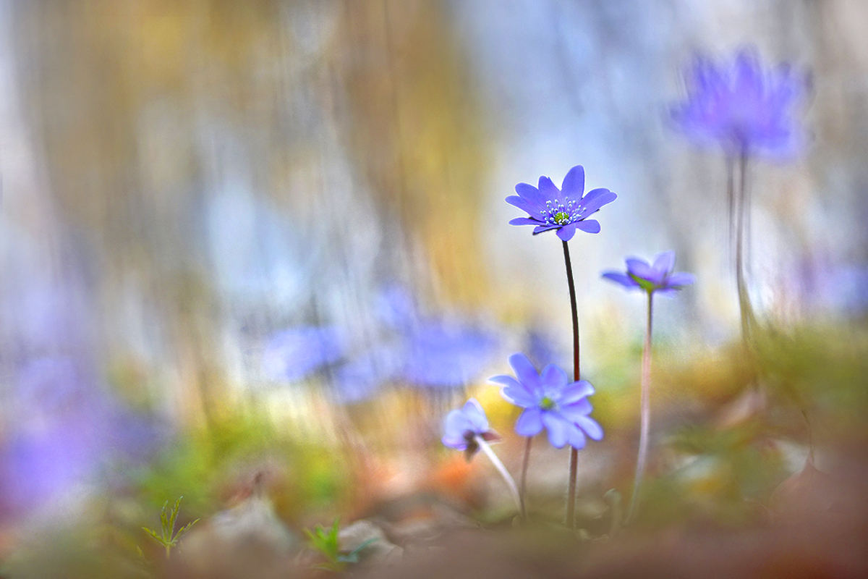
farther item, the slender hairy stem at (576,377) vs pixel (780,368) - pixel (780,368)
pixel (553,410) vs pixel (736,117) closest - pixel (553,410)
the green sprout at (333,548) z-depth - 164 mm
3D distance between the slender hairy stem at (576,377) and the green sprout at (333,548) - 77 mm
